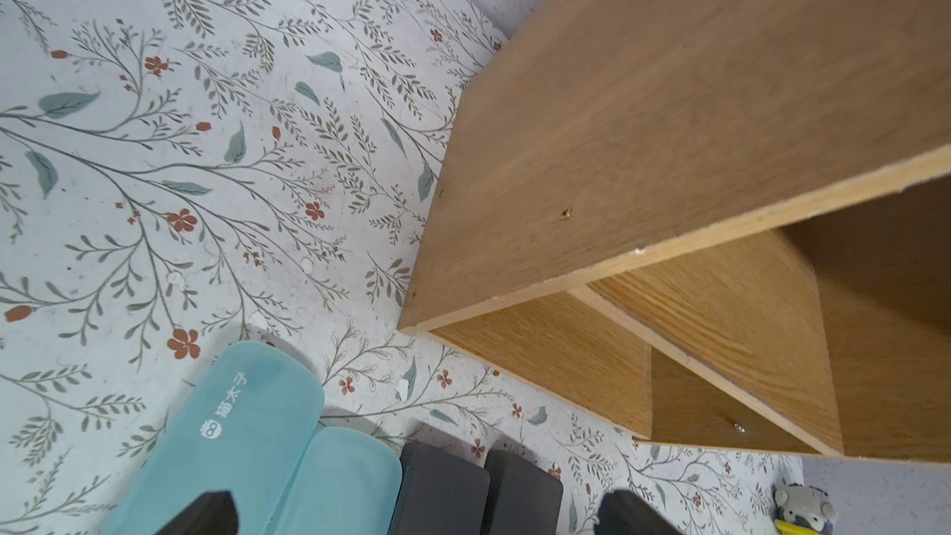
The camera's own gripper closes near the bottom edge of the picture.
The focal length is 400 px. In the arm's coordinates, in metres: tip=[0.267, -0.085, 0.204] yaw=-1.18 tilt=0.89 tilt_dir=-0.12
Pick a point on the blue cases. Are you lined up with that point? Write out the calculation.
Blue cases: pixel (279, 458)
Spot straight below the gripper: (272, 449)
Gap right in the image ≈ 0.004 m
Gap up in the image ≈ -0.005 m
Image right, in the arm's axes = (cos(yaw), sin(yaw)) = (cos(-1.18), sin(-1.18)) = (0.381, -0.925)
Image up, in the arm's axes = (-sin(yaw), cos(yaw)) = (0.925, 0.381)
Move = gap right × image right + gap up × image up = 0.004 × (0.381, -0.925) + (-0.005) × (0.925, 0.381) = (-0.003, -0.006) m
Goal = tip + move = (0.267, -0.085) + (-0.003, -0.006) = (0.264, -0.091) m
Distance to move = √((-0.003)² + (-0.006)²) = 0.007 m
Lined up (within 0.02 m)? 0.007 < 0.02, so yes
